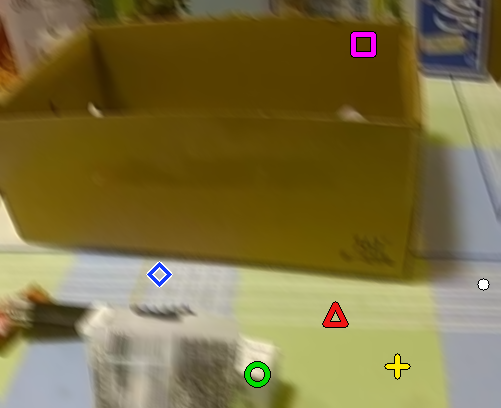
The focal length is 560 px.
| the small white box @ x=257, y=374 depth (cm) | 30 |
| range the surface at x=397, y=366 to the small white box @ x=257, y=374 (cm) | 10 |
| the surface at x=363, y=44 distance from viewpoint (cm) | 51 |
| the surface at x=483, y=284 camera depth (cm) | 40 |
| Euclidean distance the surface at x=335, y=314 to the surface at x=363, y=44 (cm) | 27 |
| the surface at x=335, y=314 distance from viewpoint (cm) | 39 |
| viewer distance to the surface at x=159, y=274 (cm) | 43 |
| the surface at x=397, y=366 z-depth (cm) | 34 |
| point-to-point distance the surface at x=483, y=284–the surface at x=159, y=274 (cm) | 25 |
